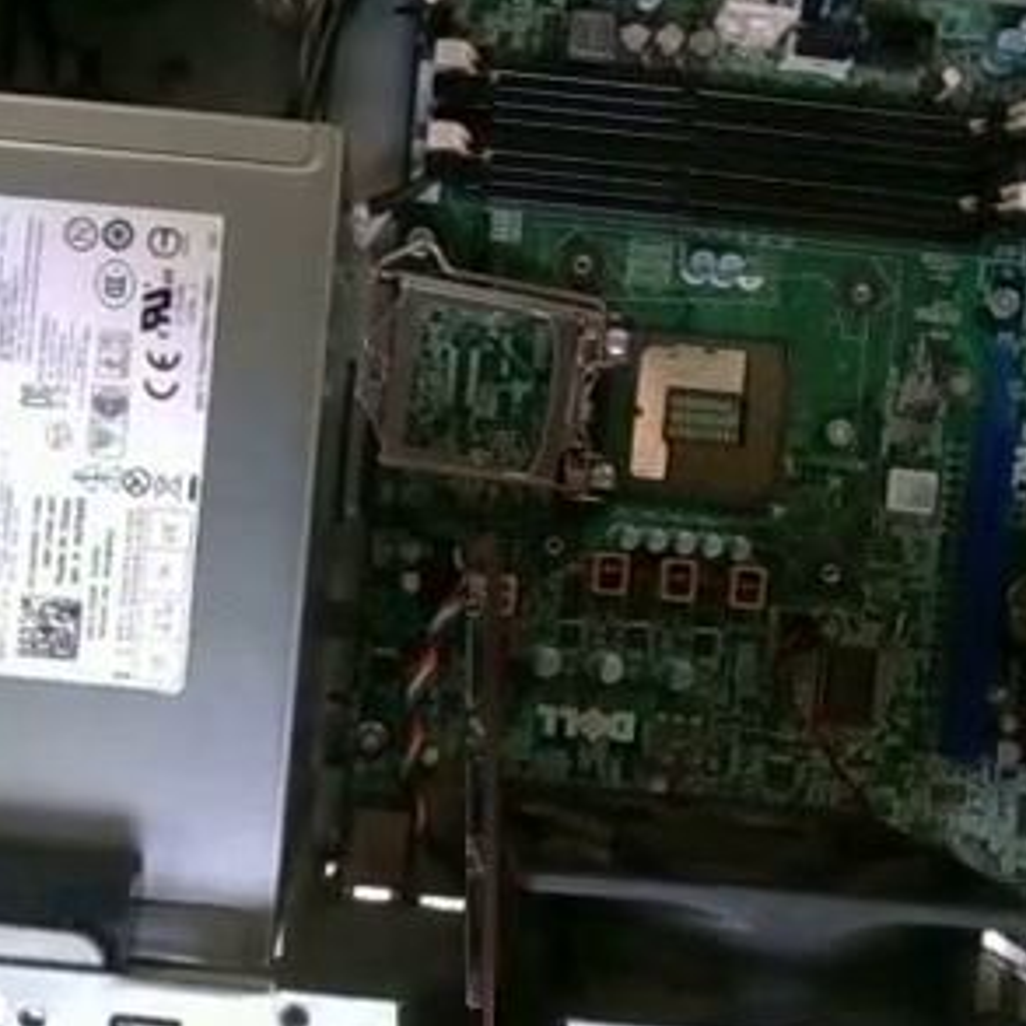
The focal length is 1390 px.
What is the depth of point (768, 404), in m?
0.366
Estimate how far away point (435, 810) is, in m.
0.361
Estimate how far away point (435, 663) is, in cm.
36.9
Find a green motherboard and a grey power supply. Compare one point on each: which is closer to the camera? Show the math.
Green motherboard: at (838, 527), depth ~ 37.1 cm
Grey power supply: at (71, 527), depth ~ 22.6 cm
Compare the depths: 22.6 < 37.1
Closer to the camera: grey power supply
